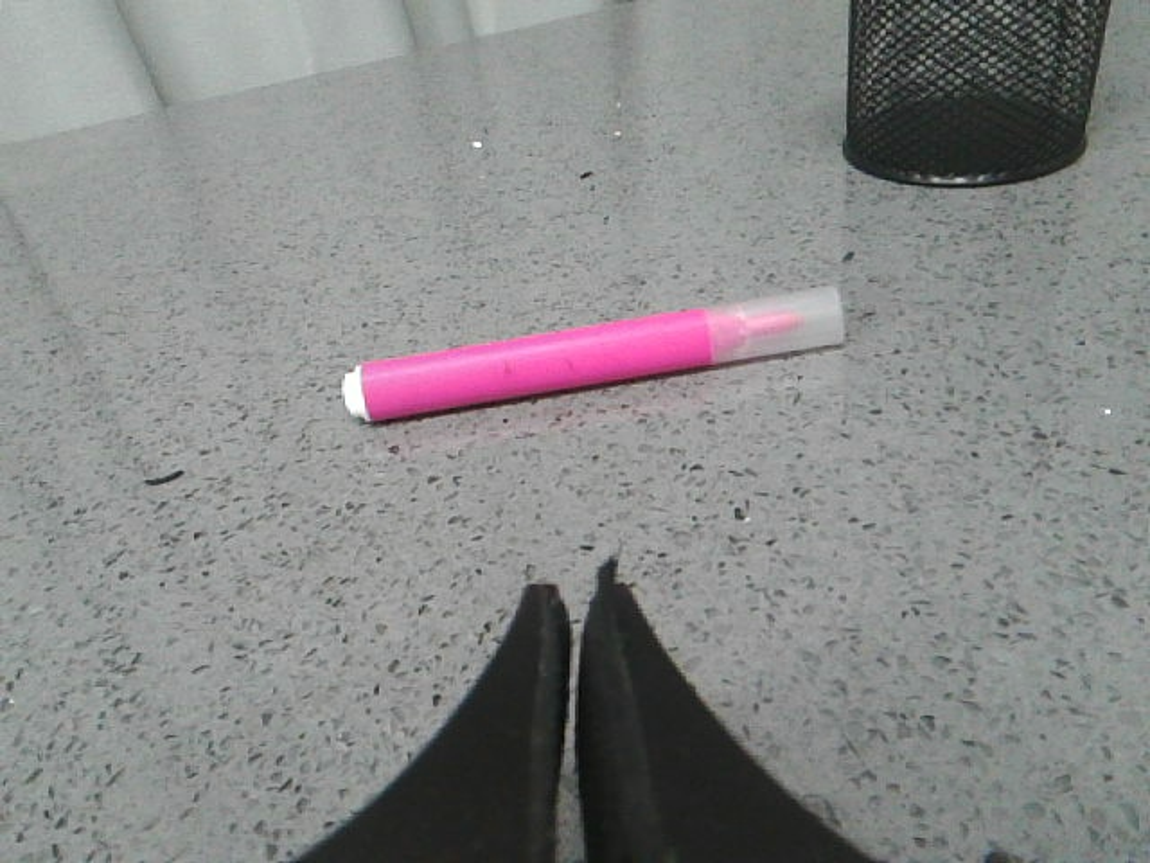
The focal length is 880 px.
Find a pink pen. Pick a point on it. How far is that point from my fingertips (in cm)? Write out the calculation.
Where the fingertips would meet: pixel (572, 647), depth ≈ 11.6 cm
Pink pen: pixel (575, 360), depth ≈ 22.9 cm
Ahead = object depth - fingertip depth = 22.9 - 11.6 = 11.3 cm
Right of the fingertips ≈ 0.0 cm
Down from the fingertips ≈ -4.2 cm
Distance = √(ahead² + right² + down²) = √(11.3² + 0.0² + (-4.2)²) = 12.1 cm
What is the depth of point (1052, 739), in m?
0.139
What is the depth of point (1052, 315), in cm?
23.2
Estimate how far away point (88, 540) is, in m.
0.216
